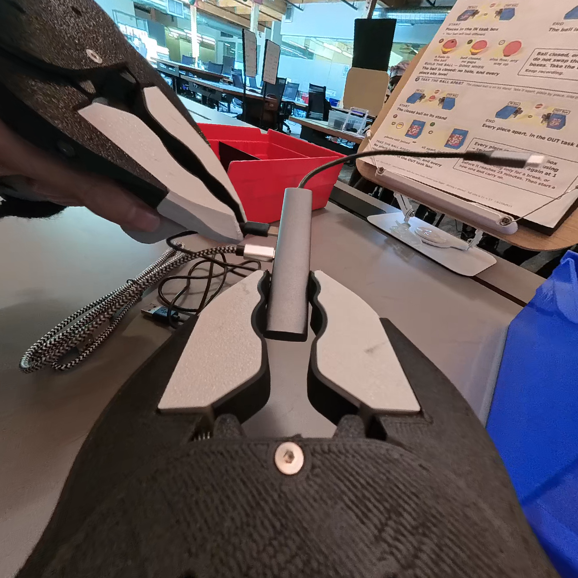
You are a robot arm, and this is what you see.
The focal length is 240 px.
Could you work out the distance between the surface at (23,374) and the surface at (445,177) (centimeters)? 50.1
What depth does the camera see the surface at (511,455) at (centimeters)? 13.8
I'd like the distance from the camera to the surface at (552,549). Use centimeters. 10.4
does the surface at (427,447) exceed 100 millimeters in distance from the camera no
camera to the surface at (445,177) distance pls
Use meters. 0.356
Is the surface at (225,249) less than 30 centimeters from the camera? yes
